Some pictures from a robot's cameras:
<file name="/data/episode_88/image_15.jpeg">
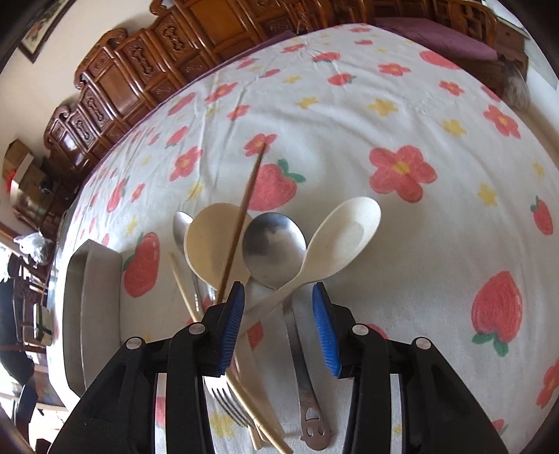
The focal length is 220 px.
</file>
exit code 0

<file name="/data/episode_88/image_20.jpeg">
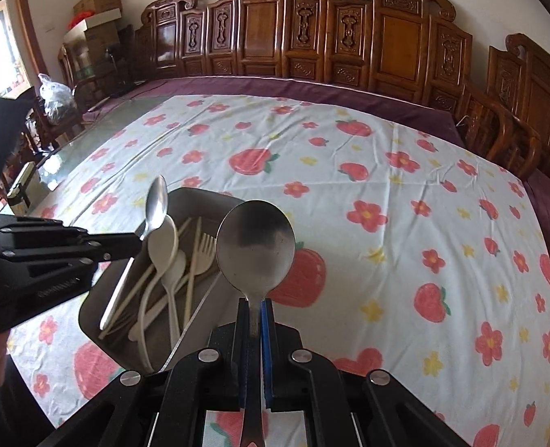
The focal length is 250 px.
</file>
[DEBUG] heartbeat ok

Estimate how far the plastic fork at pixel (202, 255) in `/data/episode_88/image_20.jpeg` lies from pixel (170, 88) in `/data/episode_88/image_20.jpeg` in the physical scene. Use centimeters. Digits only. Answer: 133.2
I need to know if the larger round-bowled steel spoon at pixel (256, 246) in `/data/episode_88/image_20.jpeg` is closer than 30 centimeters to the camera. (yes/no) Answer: yes
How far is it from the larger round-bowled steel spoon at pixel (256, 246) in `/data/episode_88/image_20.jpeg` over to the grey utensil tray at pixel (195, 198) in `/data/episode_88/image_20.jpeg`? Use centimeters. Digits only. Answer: 19.6
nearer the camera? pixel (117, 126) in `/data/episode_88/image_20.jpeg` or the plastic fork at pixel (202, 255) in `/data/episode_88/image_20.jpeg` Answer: plastic fork at pixel (202, 255) in `/data/episode_88/image_20.jpeg`
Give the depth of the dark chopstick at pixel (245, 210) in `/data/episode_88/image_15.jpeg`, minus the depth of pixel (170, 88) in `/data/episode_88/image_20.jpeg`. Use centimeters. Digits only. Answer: -103.9
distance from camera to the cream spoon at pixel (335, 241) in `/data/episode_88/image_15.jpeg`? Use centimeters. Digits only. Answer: 13.0
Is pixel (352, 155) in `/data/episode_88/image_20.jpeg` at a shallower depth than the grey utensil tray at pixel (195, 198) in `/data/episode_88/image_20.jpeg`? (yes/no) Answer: no
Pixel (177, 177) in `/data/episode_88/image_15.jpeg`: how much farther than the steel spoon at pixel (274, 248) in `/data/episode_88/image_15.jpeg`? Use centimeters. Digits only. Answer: 10.8
